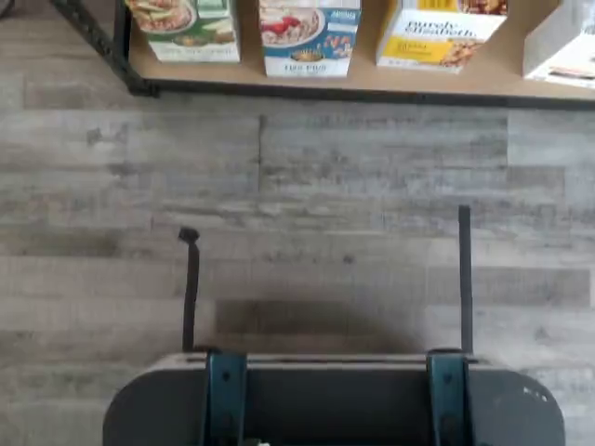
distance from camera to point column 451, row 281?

945 mm

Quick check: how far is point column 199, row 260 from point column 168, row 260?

51 mm

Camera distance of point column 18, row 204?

946 mm

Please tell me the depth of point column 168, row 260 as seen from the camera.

944 mm

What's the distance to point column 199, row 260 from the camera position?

944 mm

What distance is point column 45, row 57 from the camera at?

958 mm

